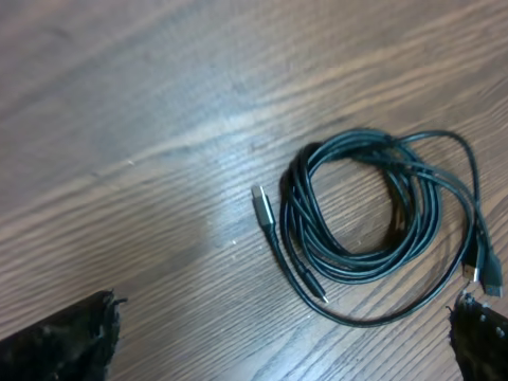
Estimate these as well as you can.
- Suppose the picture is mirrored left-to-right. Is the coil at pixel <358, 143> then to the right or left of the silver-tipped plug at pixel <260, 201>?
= left
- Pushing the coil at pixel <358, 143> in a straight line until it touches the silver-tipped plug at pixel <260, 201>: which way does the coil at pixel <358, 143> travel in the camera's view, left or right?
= left
